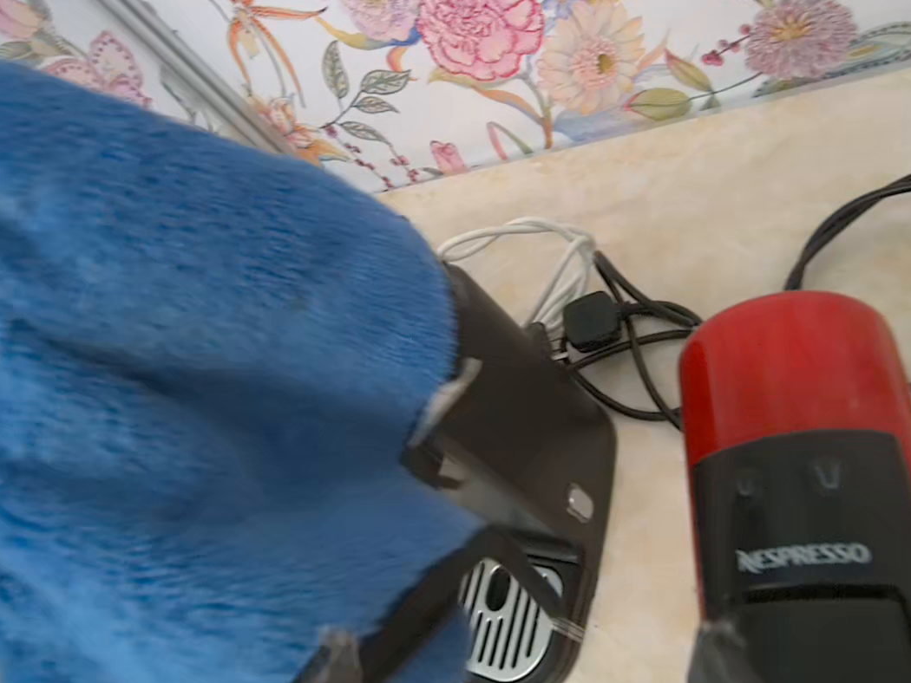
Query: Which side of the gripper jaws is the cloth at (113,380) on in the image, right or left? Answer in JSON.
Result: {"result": "left"}
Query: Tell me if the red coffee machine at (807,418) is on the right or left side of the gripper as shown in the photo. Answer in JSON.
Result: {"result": "right"}
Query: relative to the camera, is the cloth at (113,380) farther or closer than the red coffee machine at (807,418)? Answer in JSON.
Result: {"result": "closer"}
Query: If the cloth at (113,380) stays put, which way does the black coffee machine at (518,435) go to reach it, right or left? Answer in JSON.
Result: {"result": "left"}
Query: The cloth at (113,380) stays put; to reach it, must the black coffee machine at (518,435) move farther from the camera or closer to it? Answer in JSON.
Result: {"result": "closer"}
